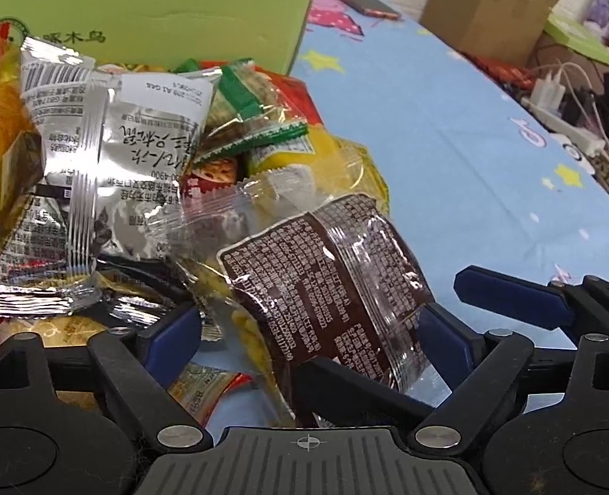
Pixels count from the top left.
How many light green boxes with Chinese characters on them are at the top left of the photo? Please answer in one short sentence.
There is one such box.

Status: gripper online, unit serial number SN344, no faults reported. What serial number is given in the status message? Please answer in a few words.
SN344

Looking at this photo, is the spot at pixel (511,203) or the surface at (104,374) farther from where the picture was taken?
The spot at pixel (511,203).

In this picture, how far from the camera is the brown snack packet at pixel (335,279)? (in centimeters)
16.0 centimetres.

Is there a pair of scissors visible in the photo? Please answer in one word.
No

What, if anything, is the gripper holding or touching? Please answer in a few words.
A brown and clear plastic packet

